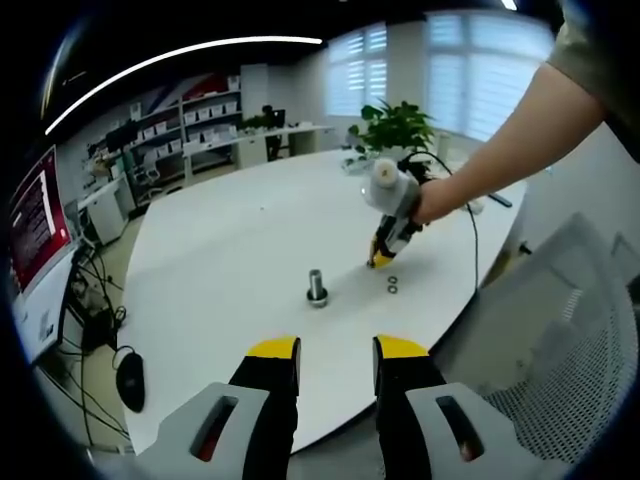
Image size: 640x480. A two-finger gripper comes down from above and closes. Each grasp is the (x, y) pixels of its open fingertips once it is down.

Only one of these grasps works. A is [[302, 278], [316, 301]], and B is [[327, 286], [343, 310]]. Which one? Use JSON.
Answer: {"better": "A", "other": "finger_hits_object"}

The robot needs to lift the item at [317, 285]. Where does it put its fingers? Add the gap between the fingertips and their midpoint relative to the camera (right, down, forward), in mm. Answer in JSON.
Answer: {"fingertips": [[304, 288], [328, 287]], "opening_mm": 40, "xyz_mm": [-28, 71, 335]}

